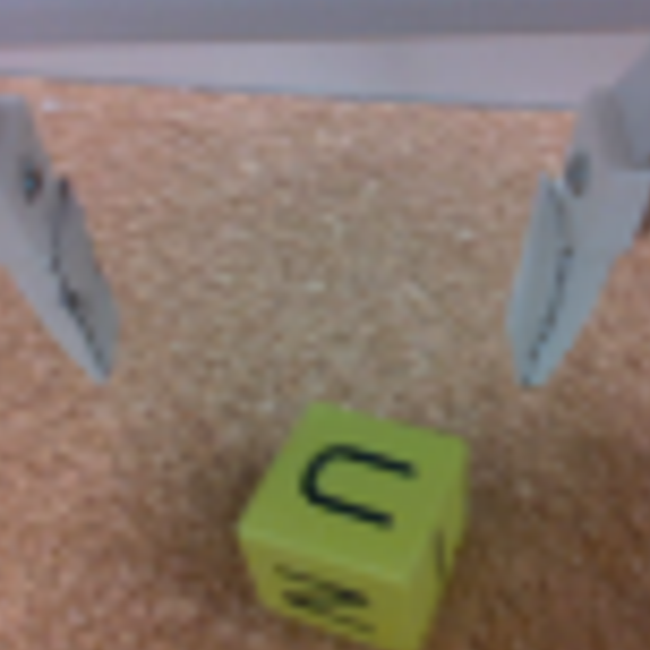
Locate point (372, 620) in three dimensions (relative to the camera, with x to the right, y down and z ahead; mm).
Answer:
(9, 58, 178)

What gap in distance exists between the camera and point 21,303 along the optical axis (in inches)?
10.61

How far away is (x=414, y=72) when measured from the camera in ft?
1.037

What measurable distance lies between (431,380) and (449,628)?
0.066 metres

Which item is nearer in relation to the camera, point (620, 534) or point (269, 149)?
point (620, 534)

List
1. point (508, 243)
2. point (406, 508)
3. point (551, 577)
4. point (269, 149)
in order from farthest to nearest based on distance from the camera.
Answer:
point (269, 149) → point (508, 243) → point (551, 577) → point (406, 508)

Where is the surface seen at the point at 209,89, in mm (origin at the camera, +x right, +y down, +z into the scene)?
(-42, -87, 333)

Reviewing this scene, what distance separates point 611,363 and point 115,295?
14.1 cm

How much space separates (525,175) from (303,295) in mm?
82

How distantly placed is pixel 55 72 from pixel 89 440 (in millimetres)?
177

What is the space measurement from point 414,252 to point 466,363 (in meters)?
0.045

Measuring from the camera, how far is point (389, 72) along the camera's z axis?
318 mm

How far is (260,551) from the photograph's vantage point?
0.573 ft

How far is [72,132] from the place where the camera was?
32.4 centimetres

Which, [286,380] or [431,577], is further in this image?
[286,380]

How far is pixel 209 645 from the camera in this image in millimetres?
193

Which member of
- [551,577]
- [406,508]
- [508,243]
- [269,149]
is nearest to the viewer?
[406,508]

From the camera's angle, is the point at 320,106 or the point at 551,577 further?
the point at 320,106

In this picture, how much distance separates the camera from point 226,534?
0.690 feet

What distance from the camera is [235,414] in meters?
0.233

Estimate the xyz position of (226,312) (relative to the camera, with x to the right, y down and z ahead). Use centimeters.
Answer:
(-2.8, -0.4, 25.8)

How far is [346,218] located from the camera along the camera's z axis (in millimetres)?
278

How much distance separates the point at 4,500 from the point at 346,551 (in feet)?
0.333
